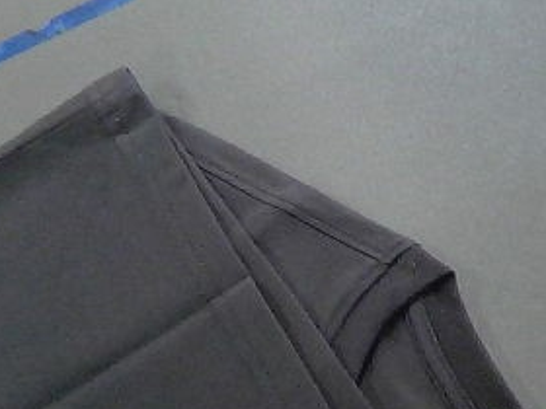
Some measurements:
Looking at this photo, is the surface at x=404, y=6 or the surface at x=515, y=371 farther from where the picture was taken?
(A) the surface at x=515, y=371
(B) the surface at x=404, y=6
B
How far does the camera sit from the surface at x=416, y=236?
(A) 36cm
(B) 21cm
A
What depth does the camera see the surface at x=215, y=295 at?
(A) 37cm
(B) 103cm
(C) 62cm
A
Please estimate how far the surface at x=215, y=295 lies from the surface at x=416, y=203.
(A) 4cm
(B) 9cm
B
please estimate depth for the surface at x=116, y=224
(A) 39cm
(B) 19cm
A
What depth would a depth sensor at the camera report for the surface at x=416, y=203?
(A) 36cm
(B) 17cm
A
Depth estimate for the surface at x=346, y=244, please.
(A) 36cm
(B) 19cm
A
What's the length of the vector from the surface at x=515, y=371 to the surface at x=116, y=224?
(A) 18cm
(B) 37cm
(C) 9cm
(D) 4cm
A
